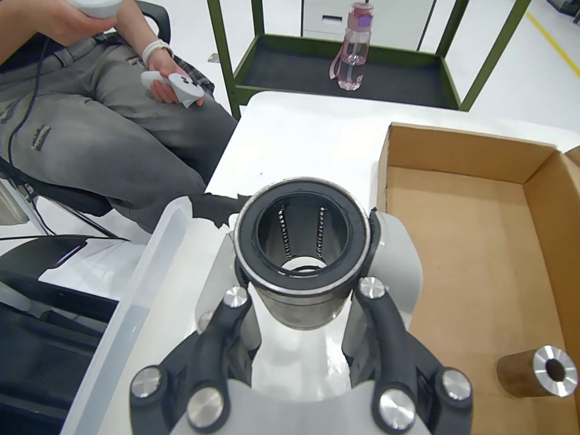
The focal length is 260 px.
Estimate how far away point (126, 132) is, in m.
0.460
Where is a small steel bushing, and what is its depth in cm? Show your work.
Location: (537, 371)
Edge pixels: (496, 371), (577, 371)
Apparent span = 577 - 496 = 81 px
Physical span ≈ 6.1 cm
Distance from the camera = focal length * physical span / apparent span = 260 * 6.1 / 81 = 19.6 cm
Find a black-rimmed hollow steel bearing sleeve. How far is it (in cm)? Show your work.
Location: (303, 305)
Edge pixels: (255, 287), (358, 205)
Apparent span = sqrt((358 - 255)^2 + (287 - 205)^2) = 132 px
Physical span ≈ 5.4 cm
Distance from the camera = focal length * physical span / apparent span = 260 * 5.4 / 132 = 10.6 cm
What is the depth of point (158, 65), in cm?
51.3
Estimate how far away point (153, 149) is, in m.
0.473
